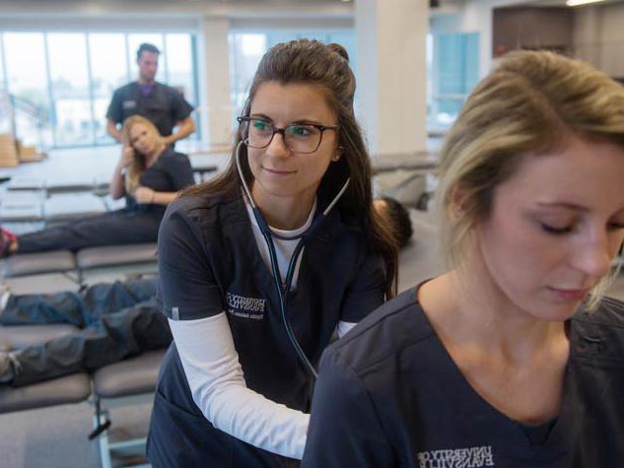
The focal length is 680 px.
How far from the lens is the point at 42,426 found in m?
2.82

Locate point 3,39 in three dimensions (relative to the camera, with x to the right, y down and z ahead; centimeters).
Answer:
(-592, -373, 1289)

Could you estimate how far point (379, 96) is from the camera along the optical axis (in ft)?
20.7

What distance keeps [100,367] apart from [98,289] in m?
0.65

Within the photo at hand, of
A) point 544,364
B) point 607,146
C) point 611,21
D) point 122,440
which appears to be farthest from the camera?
point 611,21

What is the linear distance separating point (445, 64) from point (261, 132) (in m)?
14.0

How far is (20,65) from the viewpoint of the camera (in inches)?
521

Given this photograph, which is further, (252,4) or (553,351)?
(252,4)

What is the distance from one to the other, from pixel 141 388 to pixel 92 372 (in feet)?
0.77

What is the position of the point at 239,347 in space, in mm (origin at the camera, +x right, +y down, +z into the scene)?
(-139, 215, 1288)

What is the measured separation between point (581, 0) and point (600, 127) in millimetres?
9172

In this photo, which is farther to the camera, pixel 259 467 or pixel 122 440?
pixel 122 440

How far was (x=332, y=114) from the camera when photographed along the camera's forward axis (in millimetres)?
1223

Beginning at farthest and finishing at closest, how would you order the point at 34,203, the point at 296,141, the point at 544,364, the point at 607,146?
the point at 34,203, the point at 296,141, the point at 544,364, the point at 607,146

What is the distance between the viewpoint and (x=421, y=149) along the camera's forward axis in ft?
22.0

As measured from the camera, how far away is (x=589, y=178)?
0.65m

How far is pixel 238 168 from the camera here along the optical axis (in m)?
1.31

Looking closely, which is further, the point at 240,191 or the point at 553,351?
the point at 240,191

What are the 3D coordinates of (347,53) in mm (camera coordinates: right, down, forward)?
(68, -345, 1302)

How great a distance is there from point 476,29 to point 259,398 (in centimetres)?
1237

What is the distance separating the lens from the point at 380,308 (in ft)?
2.70

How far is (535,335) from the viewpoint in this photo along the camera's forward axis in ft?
2.68

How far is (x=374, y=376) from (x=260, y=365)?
59 cm
